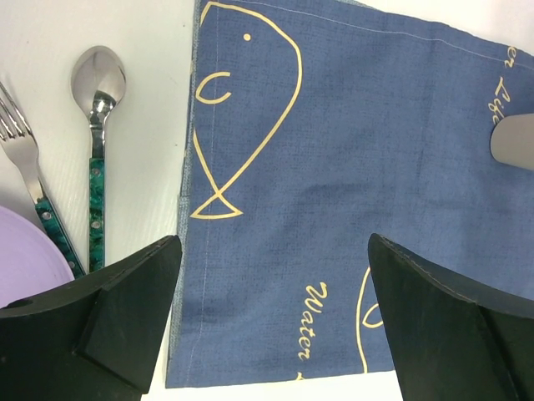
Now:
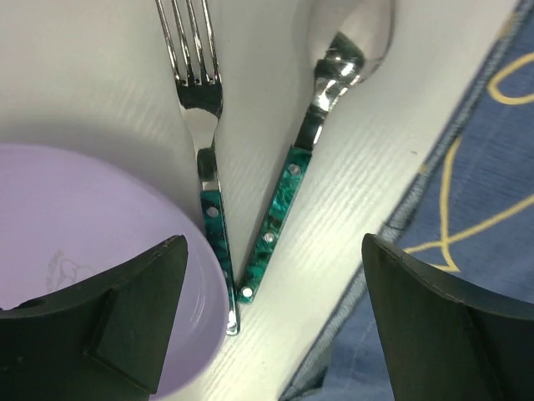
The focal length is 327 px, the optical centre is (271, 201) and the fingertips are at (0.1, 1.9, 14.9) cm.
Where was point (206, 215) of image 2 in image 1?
[42, 219]
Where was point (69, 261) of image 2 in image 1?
out of view
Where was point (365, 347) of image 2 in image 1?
[209, 296]
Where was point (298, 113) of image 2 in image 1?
[88, 139]
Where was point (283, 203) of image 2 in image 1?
[97, 197]
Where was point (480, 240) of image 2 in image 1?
[239, 186]
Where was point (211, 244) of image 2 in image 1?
[53, 240]
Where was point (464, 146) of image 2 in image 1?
[199, 132]
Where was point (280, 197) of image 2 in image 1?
[93, 193]
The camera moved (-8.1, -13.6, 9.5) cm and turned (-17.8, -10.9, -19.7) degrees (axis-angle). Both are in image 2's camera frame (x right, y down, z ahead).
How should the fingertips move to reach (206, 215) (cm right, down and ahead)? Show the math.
In image 1: (42, 219)
Lens distortion: small
Corrected for the turn = (42, 219) rotated by (17.8, 10.9, 19.7) degrees = (137, 55)
Shift in y = 55 - 215 = -160 px
Pixels from centre = 55 - 201 = -146 px
Depth = (focal length * move down - pixels from centre * move ahead) / shift = (327 * (-13.6) - (-146) * 9.5) / (-160) = (-4447.2 - (-1387)) / (-160) = -3060.2 / (-160) = 19.1 cm
Right of the camera = (x - centre x) * depth / focal length = (206 - 271) * 19.1 / 327 = -3.8 cm
Down from the camera = (y - centre y) * depth / focal length = (215 - 201) * 19.1 / 327 = 0.8 cm
From the fingertips = (right, down, depth) - fingertips = (-3.8, 0.8, 19.1) - (0.1, 1.9, 14.9) = (-3.9, -1.1, 4.2) cm
If I closed now, would that point be between the fingertips? no
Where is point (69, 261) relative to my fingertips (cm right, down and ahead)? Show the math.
In image 1: out of view, so can't triangulate
Estimated depth ~ 21.0 cm
Right of the camera = (x - centre x) * depth / focal length = (69 - 271) * 21.0 / 327 = -13.0 cm
Down from the camera = (y - centre y) * depth / focal length = (261 - 201) * 21.0 / 327 = 3.9 cm
From the fingertips = (right, down, depth) - fingertips = (-13.0, 3.9, 21.0) - (0.1, 1.9, 14.9) = (-13.1, 2.0, 6.1) cm
If I closed now, would that point be between the fingertips? no
